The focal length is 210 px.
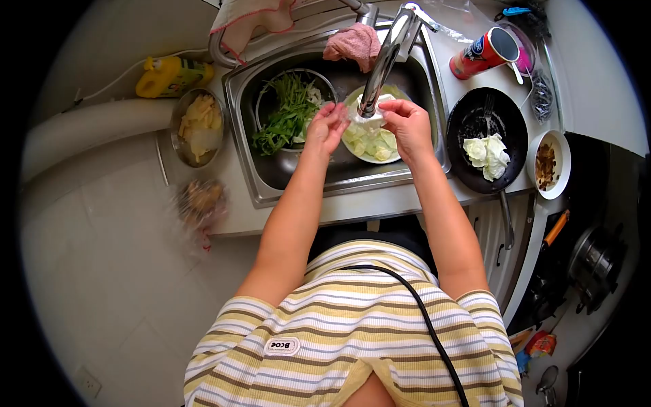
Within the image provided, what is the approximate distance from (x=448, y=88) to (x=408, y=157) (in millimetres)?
270

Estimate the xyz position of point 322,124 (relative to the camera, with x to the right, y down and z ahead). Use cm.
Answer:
(-0.8, -16.9, 42.6)

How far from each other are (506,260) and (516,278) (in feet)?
0.49

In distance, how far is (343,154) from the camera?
66.1cm

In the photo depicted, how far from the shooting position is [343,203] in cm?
54.6

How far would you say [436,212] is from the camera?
11.83 inches

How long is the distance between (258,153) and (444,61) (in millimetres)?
584

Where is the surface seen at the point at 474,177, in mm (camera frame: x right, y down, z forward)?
(386, -71, 441)

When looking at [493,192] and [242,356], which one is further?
[493,192]

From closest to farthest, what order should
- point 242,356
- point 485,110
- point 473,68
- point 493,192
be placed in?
point 242,356
point 473,68
point 485,110
point 493,192

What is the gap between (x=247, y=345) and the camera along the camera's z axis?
159mm

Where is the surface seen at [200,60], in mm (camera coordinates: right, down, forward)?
(-367, -412, 415)

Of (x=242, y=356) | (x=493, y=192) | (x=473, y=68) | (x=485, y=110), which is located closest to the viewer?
(x=242, y=356)

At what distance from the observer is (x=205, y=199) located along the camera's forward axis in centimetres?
55.0

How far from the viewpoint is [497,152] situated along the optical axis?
1.214 ft

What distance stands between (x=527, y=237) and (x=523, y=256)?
0.290ft

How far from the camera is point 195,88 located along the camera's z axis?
17.86 inches

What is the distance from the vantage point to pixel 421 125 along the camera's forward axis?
0.959 feet

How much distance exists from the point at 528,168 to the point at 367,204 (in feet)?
1.61

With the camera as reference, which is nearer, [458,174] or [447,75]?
[447,75]

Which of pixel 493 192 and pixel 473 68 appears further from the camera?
pixel 493 192

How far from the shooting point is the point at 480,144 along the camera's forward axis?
392 millimetres

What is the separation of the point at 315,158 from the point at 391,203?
0.24 m
